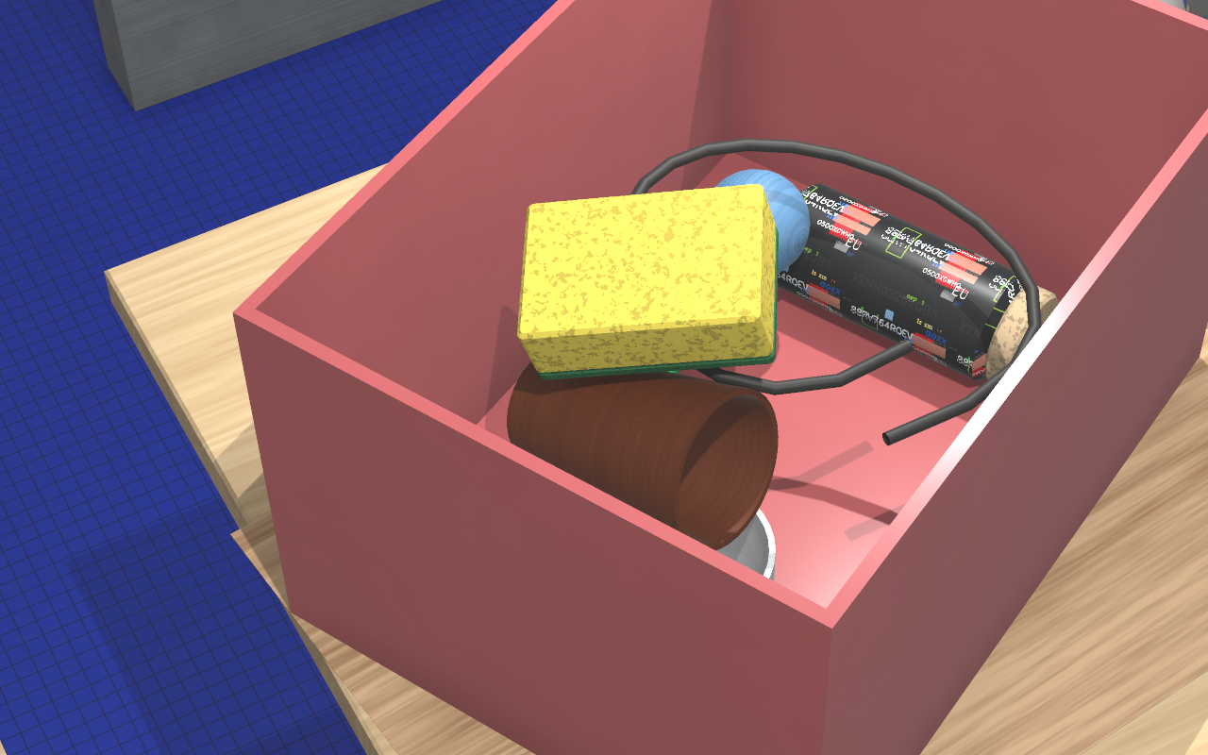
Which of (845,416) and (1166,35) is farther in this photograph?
(845,416)

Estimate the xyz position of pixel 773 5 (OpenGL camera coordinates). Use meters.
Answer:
(0.091, 0.200, -1.360)

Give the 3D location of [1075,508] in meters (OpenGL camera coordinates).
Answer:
(0.233, -0.065, -1.254)

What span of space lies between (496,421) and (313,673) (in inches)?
36.47

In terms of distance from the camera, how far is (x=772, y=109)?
141.5 centimetres

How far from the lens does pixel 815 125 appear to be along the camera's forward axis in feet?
4.604

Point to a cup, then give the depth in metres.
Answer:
(652,444), 1.124 metres

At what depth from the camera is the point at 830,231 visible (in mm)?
1336

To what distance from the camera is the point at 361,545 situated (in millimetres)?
1163

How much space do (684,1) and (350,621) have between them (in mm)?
369

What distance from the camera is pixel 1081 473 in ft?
4.038

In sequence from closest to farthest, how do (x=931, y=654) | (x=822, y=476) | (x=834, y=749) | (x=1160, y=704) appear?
1. (x=834, y=749)
2. (x=931, y=654)
3. (x=1160, y=704)
4. (x=822, y=476)

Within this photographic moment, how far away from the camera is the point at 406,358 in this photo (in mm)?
1230

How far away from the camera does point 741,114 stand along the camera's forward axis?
4.705 feet

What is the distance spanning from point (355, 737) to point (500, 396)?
0.887 meters

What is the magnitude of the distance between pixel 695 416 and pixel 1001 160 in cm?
30.5

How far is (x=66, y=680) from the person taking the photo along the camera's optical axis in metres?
2.206

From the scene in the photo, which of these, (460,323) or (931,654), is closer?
(931,654)
